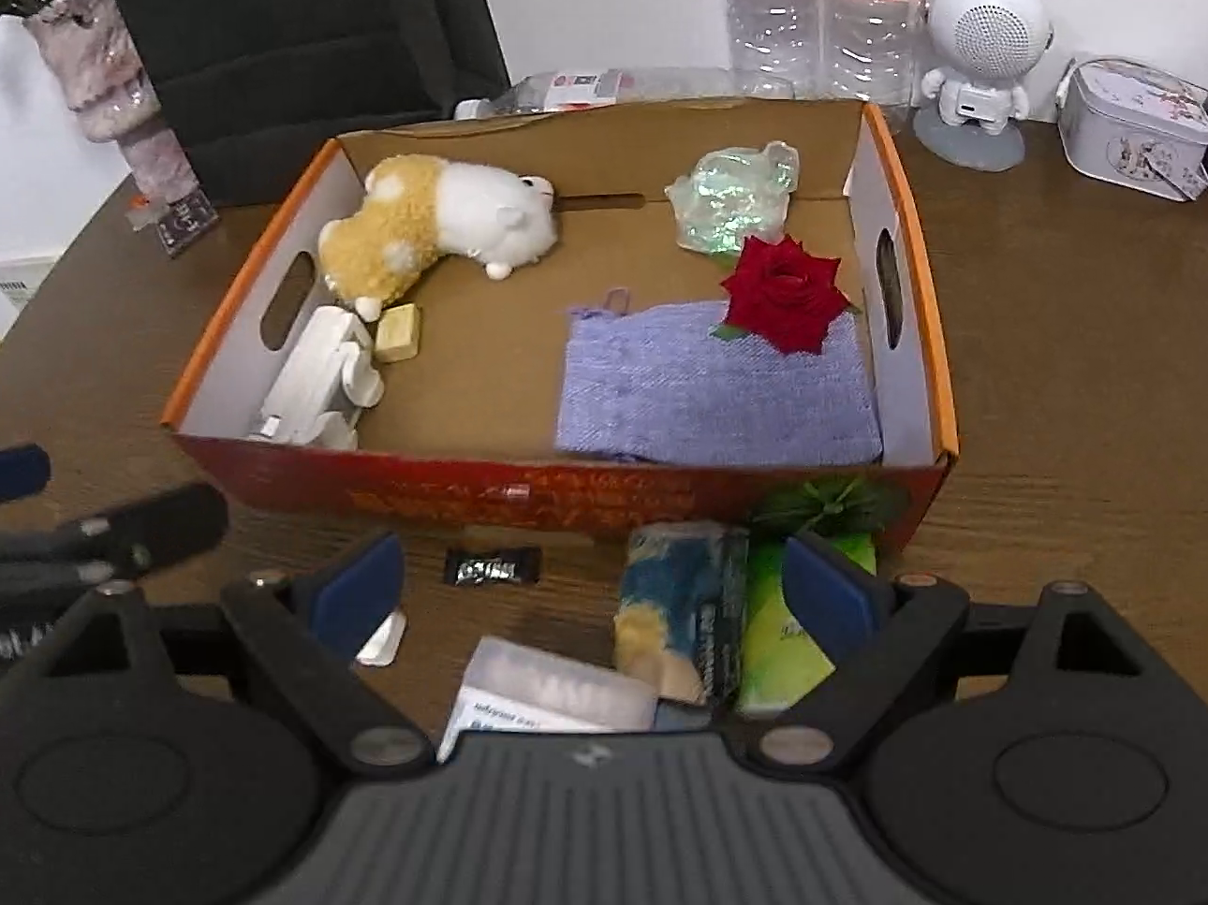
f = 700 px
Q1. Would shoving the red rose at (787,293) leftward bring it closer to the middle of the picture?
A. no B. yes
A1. B. yes

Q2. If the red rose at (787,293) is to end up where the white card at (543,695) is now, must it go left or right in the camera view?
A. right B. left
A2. B. left

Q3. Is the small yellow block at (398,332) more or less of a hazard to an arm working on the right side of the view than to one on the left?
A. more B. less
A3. B. less

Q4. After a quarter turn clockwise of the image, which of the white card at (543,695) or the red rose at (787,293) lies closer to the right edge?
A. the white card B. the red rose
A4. B. the red rose

